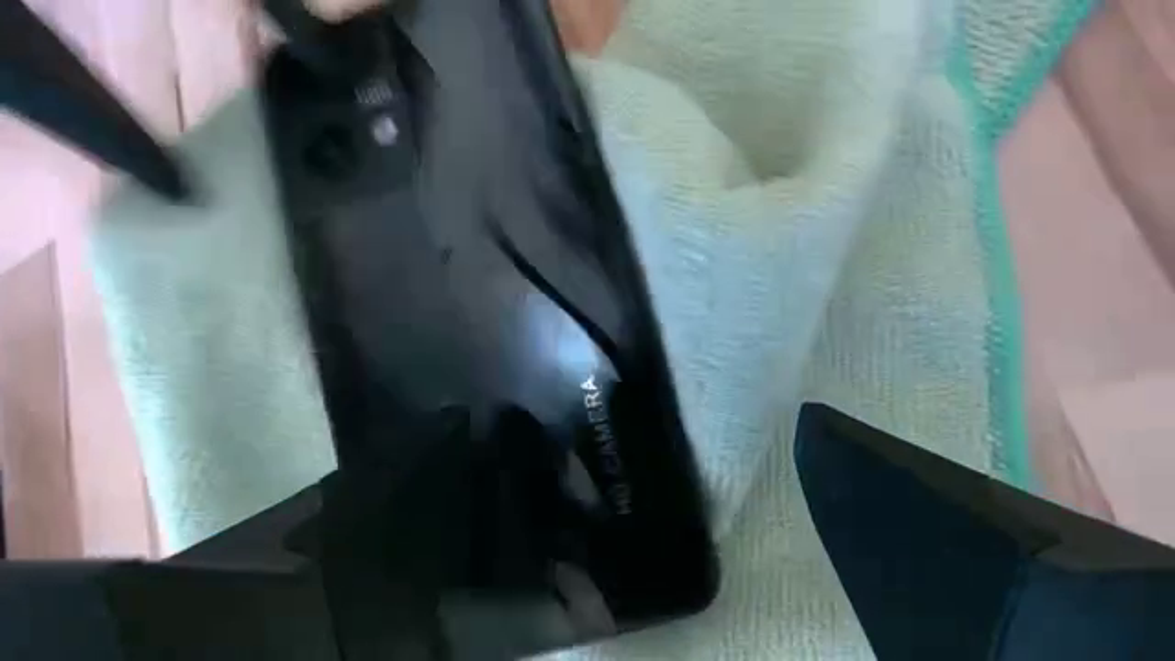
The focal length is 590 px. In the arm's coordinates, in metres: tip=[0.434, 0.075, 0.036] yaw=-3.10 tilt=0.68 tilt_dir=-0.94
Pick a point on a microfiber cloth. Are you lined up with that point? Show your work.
Microfiber cloth: pixel (797, 112)
Where the gripper would land, going straight down: (655, 433)
Gap right in the picture ≈ 0.030 m
Gap up in the picture ≈ 0.070 m
Picture right, in the arm's axes = (cos(yaw), sin(yaw)) = (cos(-3.10), sin(-3.10)) = (-0.999, -0.042)
Picture up, in the arm's axes = (-sin(yaw), cos(yaw)) = (0.042, -0.999)
Move = gap right × picture right + gap up × picture up = 0.030 × (-0.999, -0.042) + 0.070 × (0.042, -0.999) = (-0.027, -0.071) m
New position = tip + move = (0.434, 0.075) + (-0.027, -0.071) = (0.407, 0.004) m
Distance to move = √((-0.027)² + (-0.071)²) = 0.076 m
Lined up (within 0.02 m)? 0.076 ≥ 0.02, so no
